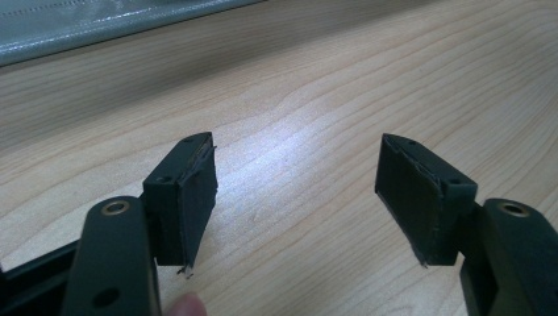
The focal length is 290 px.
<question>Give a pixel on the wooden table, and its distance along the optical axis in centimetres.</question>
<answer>[329, 84], 18.0 cm</answer>
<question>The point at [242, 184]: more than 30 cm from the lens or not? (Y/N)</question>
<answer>N</answer>
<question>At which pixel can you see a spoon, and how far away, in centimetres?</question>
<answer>I can't see the spoon here.</answer>
